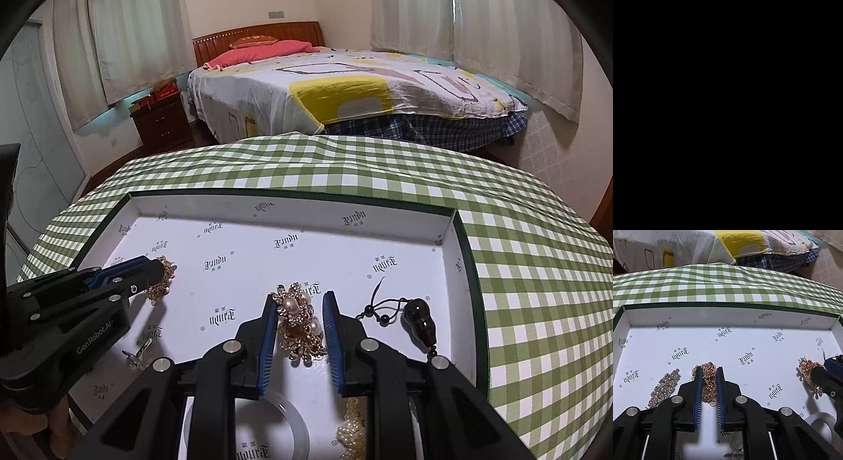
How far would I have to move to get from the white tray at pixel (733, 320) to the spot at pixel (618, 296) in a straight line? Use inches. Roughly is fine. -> 8
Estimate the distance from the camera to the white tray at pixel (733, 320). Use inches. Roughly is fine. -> 7
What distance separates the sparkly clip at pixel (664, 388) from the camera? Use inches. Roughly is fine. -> 5
